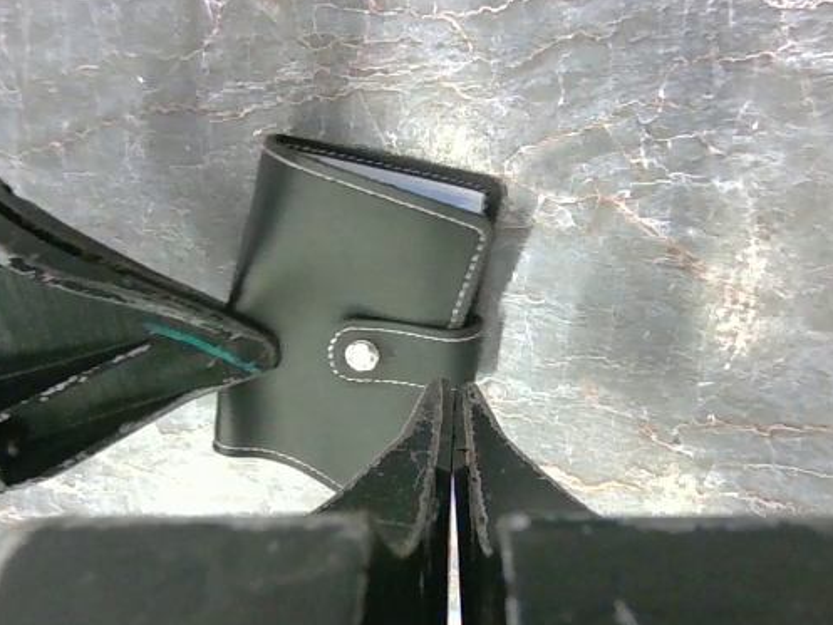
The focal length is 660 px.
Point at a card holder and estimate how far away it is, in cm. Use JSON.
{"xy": [361, 267], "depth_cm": 19.2}
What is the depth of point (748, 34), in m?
0.17
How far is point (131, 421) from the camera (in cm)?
18.8
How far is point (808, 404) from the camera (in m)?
0.19
